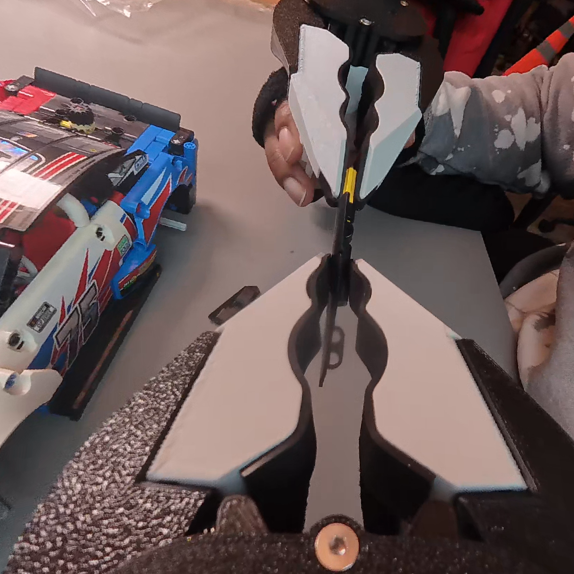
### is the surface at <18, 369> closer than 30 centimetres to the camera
Yep.

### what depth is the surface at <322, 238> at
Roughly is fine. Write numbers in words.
Thirty centimetres.

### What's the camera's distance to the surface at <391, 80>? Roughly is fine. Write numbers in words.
Eighteen centimetres.

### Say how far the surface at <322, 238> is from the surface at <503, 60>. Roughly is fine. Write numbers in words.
Three hundred thirty centimetres.

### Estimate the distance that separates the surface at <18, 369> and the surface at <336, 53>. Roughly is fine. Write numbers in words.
Nineteen centimetres.

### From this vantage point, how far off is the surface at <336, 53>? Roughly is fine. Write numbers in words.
Eighteen centimetres.

